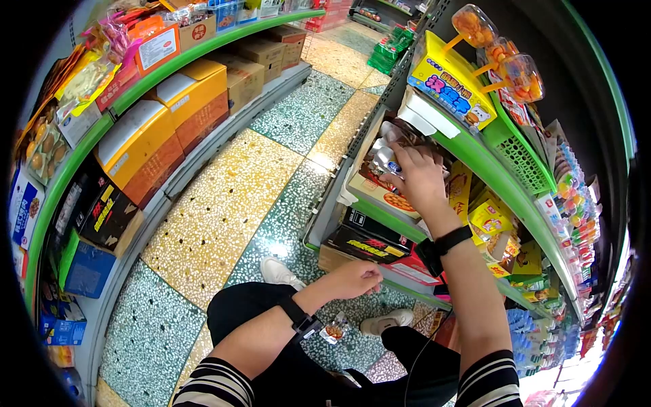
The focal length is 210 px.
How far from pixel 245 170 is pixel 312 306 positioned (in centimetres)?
75.9

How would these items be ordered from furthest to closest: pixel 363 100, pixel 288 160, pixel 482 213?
1. pixel 363 100
2. pixel 288 160
3. pixel 482 213

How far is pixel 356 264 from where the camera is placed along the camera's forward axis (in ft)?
1.162

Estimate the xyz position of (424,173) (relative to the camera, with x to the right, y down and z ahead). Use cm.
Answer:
(16.6, -4.9, 31.7)

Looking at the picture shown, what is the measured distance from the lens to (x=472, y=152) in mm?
240

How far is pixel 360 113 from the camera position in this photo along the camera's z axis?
123.9 cm

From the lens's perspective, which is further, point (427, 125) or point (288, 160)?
point (288, 160)

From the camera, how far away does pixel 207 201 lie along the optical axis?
0.800m

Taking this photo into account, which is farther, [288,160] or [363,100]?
[363,100]

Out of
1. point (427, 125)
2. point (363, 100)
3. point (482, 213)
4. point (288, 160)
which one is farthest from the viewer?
point (363, 100)

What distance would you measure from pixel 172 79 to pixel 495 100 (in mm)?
889

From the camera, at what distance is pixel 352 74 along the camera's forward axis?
4.674 ft

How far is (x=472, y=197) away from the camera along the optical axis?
392mm

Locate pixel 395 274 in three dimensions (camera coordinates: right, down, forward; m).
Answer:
(0.269, 0.271, 0.729)

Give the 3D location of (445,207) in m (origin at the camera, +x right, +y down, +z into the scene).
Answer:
(0.199, 0.006, 0.303)

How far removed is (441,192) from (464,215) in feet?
0.499

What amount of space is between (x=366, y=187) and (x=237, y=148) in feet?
2.465

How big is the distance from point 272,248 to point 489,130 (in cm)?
80.2

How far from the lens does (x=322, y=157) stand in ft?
3.421

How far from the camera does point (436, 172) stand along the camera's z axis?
0.327m

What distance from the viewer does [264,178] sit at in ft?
3.002

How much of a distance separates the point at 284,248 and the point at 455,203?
2.116 ft

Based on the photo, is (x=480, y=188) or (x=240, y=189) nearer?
(x=480, y=188)
